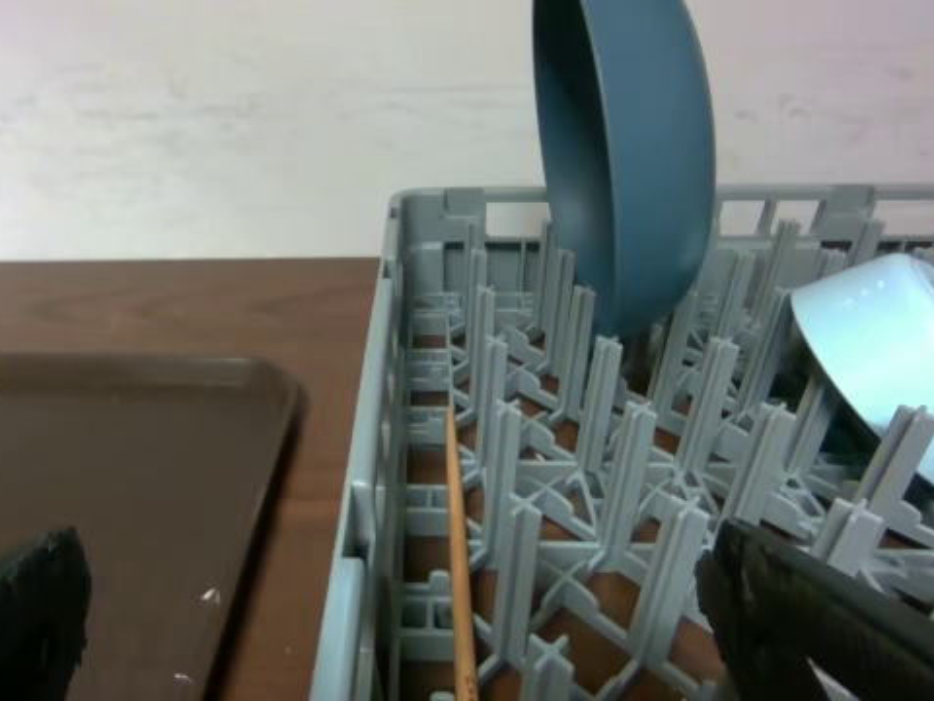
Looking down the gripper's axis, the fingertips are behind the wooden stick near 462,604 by 11.7 centimetres.
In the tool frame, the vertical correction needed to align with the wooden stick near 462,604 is 12.9 centimetres down.
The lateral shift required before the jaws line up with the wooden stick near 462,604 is 3.0 centimetres to the right.
